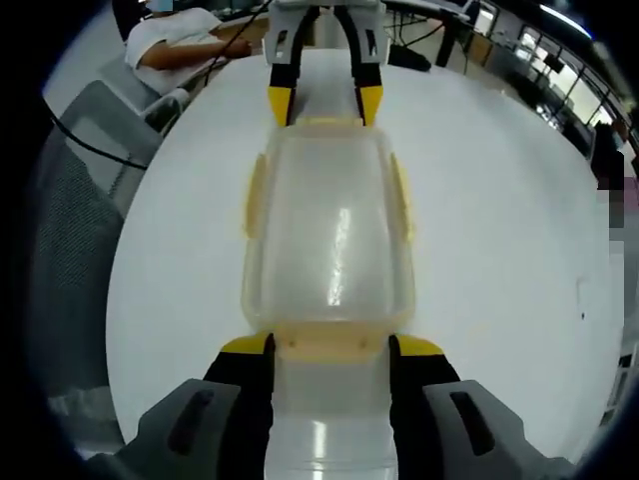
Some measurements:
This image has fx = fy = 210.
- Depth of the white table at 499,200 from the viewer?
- Approximately 15.7 centimetres.
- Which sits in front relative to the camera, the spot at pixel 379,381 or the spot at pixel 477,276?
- The spot at pixel 379,381.
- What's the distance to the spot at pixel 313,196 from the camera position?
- Approximately 15.2 centimetres.
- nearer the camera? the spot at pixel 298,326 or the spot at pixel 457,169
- The spot at pixel 298,326.
